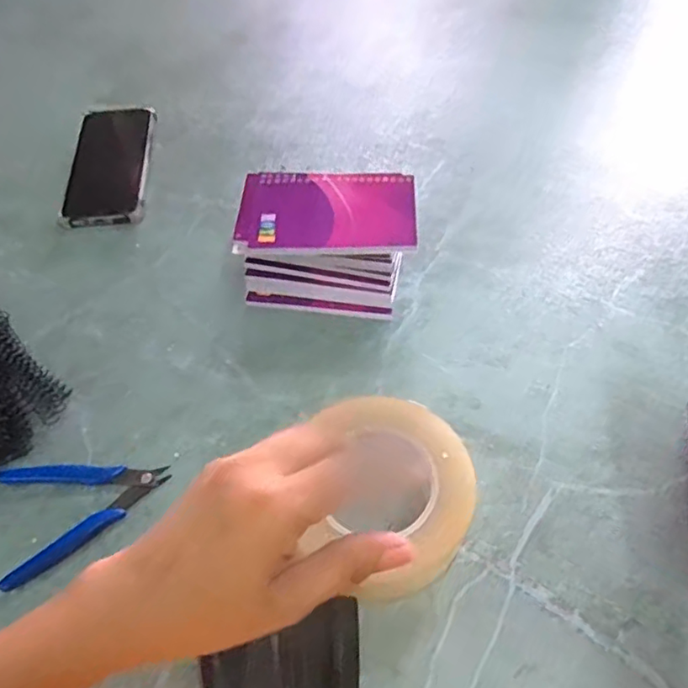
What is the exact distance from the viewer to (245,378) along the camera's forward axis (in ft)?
1.624

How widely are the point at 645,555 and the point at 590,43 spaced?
0.717m

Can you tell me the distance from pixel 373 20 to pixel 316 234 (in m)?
0.504

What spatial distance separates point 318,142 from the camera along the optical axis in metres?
0.683

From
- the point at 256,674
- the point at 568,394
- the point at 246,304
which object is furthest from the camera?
the point at 246,304

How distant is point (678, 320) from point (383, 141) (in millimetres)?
356

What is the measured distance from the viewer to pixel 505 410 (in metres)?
0.464

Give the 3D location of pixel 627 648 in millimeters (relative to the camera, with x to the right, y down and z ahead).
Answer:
(182, 195, 352)

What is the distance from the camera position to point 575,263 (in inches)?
21.92

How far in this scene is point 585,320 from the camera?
0.515m

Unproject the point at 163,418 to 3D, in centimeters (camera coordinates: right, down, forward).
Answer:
(-14.5, 6.2, 47.3)

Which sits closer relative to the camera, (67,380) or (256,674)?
(256,674)

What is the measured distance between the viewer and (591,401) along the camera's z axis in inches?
18.36

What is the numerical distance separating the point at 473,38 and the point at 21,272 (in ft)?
2.056

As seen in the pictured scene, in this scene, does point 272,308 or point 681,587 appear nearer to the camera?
point 681,587

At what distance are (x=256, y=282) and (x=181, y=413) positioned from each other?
0.140 metres

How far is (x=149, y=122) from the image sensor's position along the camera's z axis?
0.700 m

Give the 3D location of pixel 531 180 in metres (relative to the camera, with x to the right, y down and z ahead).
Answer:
(0.195, -0.166, 0.633)

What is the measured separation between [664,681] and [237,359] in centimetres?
38.9

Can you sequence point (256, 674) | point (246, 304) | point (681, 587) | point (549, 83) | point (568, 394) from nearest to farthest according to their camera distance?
point (256, 674)
point (681, 587)
point (568, 394)
point (246, 304)
point (549, 83)

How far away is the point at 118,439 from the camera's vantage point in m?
0.467

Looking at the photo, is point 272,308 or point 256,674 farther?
point 272,308

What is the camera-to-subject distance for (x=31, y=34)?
85.6 centimetres
